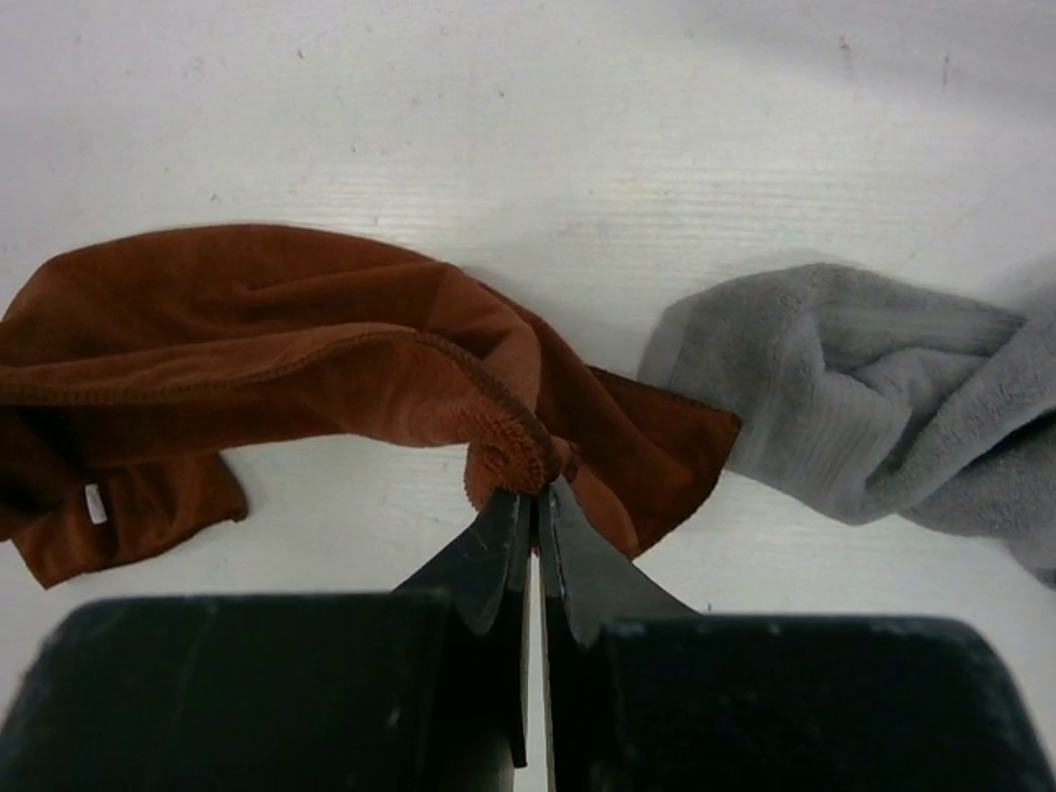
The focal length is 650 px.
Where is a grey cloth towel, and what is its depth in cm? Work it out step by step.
Pixel: (885, 396)
Edge pixels: (837, 519), (887, 280)
Size in the image = sqrt((887 - 837)^2 + (519 - 280)^2) = 244 px
Actual size ≈ 10.7 cm
Distance from the camera = focal length * actual size / size in the image = 650 * 10.7 / 244 = 28.5 cm
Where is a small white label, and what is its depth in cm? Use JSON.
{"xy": [93, 499], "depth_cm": 38.9}
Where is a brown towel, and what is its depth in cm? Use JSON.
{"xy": [170, 347], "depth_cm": 35.1}
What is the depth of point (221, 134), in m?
0.342
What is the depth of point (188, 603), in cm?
3.4
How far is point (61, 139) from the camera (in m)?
0.362
